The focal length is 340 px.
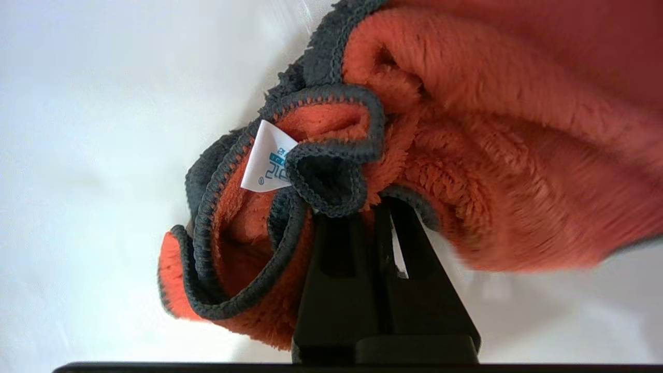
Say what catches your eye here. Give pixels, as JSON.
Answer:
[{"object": "bunched orange-red towel", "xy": [466, 156]}]

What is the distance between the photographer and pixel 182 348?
16.5 centimetres

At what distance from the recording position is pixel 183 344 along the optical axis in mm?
164
